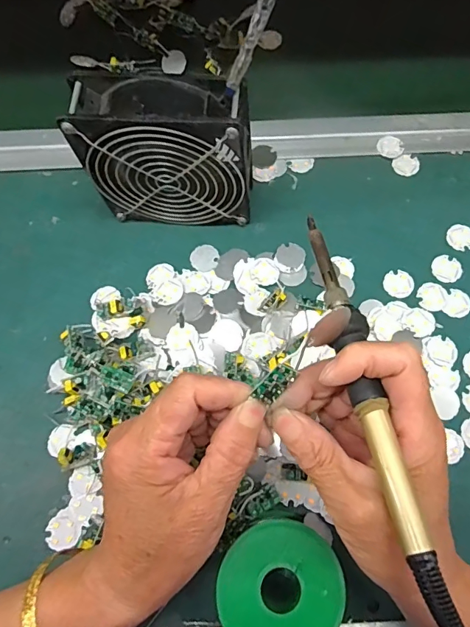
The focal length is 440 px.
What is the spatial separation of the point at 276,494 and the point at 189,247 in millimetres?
209

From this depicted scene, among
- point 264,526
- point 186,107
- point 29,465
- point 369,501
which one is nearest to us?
point 369,501

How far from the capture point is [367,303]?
348mm

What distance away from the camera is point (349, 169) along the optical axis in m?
0.393

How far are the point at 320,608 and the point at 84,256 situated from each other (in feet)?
1.022

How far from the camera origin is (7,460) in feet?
1.096

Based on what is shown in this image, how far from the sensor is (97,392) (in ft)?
1.038

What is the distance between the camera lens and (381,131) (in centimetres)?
40.2

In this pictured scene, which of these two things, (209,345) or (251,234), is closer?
(209,345)

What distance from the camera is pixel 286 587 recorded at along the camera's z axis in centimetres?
23.3

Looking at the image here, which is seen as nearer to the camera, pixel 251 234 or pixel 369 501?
pixel 369 501

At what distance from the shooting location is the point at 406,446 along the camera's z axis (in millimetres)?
194

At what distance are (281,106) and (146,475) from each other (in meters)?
0.381

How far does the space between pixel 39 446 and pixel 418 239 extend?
34.4cm

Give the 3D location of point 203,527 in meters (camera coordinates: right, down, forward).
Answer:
(-0.014, 0.099, 0.202)

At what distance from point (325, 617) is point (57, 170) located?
40.8cm

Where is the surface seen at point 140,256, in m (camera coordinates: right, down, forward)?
(-0.080, -0.048, 0.380)

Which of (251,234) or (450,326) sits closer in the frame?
(450,326)

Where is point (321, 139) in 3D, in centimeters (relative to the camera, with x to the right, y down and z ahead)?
(8.1, -16.1, 40.5)

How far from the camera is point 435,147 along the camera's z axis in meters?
0.393

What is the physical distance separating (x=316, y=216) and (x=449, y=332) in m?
0.148

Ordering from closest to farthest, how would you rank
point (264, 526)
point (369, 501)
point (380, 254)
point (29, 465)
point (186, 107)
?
1. point (369, 501)
2. point (264, 526)
3. point (186, 107)
4. point (29, 465)
5. point (380, 254)

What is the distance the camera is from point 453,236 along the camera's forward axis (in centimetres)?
36.5
